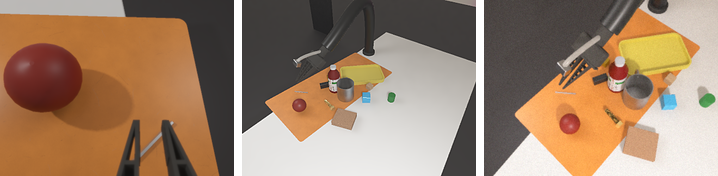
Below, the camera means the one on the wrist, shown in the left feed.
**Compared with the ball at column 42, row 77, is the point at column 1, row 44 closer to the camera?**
no

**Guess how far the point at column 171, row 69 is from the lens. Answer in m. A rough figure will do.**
0.22 m

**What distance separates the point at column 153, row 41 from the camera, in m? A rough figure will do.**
0.24 m

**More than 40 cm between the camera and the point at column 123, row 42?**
no

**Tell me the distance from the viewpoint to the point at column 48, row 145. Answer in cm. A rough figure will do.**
20 cm

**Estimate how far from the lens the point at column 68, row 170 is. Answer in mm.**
190 mm

